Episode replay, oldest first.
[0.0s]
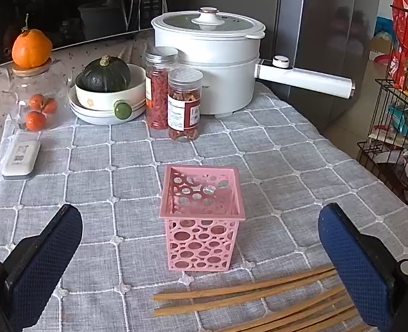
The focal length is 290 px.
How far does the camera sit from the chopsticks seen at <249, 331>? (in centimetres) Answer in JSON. {"value_cm": 26.4}
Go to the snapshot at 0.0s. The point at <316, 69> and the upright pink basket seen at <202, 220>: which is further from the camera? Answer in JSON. {"value": "point at <316, 69>"}
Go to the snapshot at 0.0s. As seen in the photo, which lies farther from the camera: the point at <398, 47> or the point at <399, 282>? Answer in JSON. {"value": "point at <398, 47>"}
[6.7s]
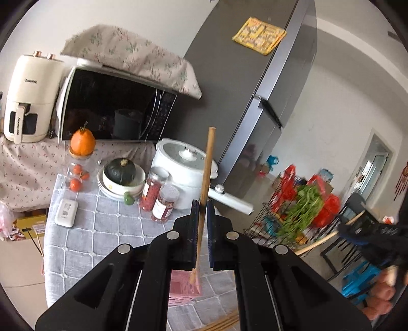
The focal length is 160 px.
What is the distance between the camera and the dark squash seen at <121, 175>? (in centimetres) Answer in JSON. {"value_cm": 44.3}
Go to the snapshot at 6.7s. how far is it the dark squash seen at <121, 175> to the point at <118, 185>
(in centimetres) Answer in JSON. {"value_cm": 3.7}
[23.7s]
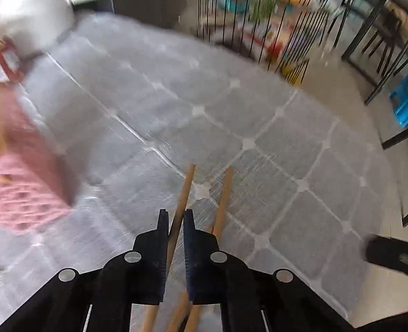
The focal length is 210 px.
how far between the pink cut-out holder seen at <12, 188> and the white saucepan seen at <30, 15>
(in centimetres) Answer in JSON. {"value_cm": 34.2}
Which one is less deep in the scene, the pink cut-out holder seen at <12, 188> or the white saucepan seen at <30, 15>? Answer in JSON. {"value": "pink cut-out holder"}
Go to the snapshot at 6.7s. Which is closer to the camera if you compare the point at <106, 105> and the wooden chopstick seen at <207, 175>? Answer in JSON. {"value": "wooden chopstick seen at <207, 175>"}
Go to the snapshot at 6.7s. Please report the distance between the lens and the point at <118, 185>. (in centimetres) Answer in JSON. {"value_cm": 41.7}
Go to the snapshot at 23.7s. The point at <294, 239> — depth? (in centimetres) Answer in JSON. {"value_cm": 17.2}
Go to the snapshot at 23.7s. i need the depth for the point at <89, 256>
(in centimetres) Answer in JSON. {"value_cm": 14.7}
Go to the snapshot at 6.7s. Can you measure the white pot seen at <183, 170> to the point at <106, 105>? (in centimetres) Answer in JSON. {"value_cm": 35.6}
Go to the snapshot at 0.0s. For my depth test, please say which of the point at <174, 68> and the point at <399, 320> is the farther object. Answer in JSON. {"value": "point at <174, 68>"}
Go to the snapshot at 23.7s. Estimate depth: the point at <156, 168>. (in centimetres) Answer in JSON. {"value_cm": 19.7}
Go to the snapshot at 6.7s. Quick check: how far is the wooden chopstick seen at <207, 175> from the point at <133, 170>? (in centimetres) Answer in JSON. {"value_cm": 42.8}
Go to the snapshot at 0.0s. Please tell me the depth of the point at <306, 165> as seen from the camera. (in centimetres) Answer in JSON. {"value_cm": 48.8}
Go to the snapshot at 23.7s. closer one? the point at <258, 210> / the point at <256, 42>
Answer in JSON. {"value": "point at <258, 210>"}
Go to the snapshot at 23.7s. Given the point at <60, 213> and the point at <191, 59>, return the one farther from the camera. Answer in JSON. {"value": "point at <191, 59>"}
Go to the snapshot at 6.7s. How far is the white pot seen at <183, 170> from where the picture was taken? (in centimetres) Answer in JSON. {"value_cm": 47.8}
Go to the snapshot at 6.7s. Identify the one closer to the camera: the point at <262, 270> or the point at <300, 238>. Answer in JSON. {"value": "point at <262, 270>"}
